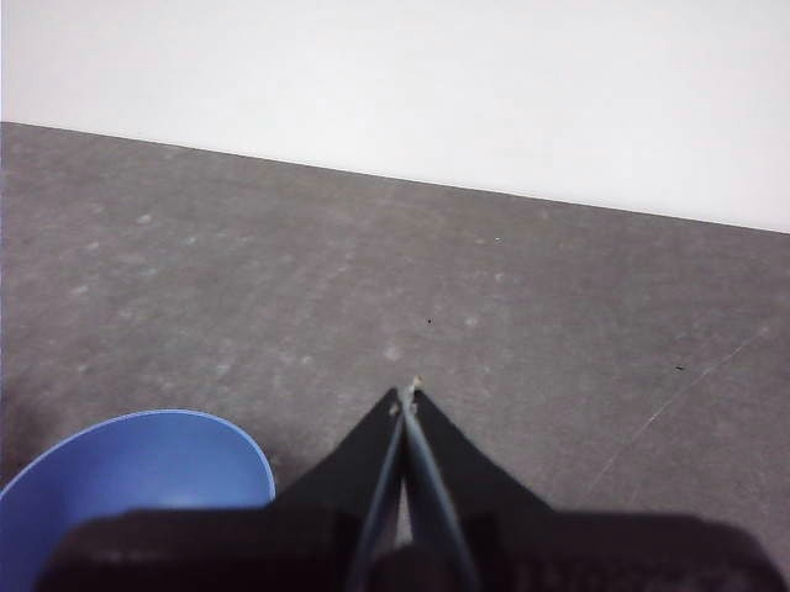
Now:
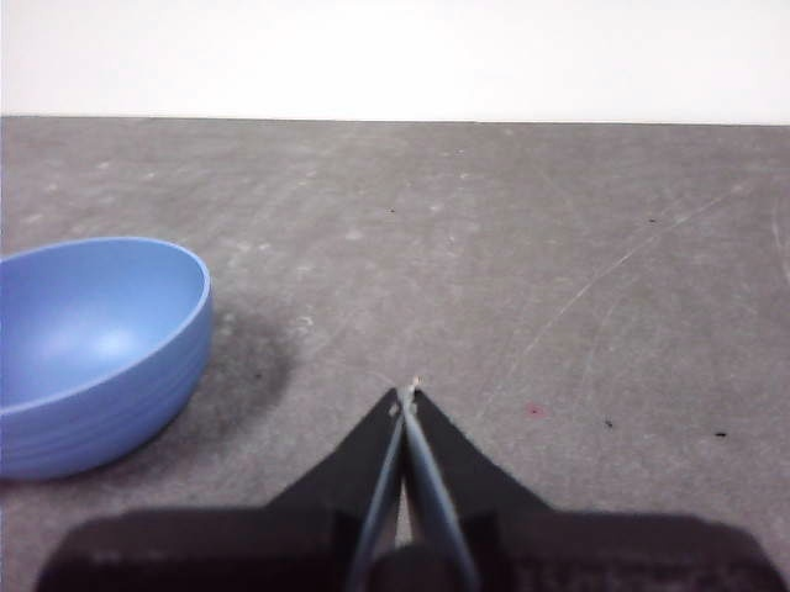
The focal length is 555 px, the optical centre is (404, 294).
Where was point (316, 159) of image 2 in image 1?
[354, 234]
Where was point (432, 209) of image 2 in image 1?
[468, 323]
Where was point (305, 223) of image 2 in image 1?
[345, 330]
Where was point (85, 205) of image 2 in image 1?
[130, 278]
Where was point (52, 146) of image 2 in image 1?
[90, 182]
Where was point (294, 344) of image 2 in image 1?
hidden
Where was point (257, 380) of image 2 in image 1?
hidden
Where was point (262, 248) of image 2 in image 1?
[304, 362]
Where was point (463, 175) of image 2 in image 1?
[498, 276]
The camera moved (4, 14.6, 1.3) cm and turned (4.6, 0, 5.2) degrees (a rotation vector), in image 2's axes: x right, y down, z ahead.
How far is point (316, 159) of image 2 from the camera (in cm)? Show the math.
Same point in image 1: (354, 234)
Lens distortion: small
Without the rotation = (354, 234) rotated by (-4.6, 0, -5.2) degrees = (351, 283)
Disparity in y = 283 - 159 = 124 px
Pixels from centre = 283 - 294 = -11 px
Depth = (focal length × move down - pixels from centre × move ahead) / disparity = (555 × 14.6 - (-11) × 1.3) / 124 = (8103 - (-14.3)) / 124 = 8117.3 / 124 = 65.5 cm
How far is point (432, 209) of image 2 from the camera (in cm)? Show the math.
Same point in image 1: (468, 323)
Lens distortion: small
Without the rotation = (468, 323) rotated by (-4.6, 0, -5.2) degrees = (473, 362)
Disparity in y = 362 - 209 = 153 px
Pixels from centre = 362 - 294 = 68 px
Depth = (focal length × move down - pixels from centre × move ahead) / disparity = (555 × 14.6 - 68 × 1.3) / 153 = (8103 - 88.4) / 153 = 8014.6 / 153 = 52.4 cm
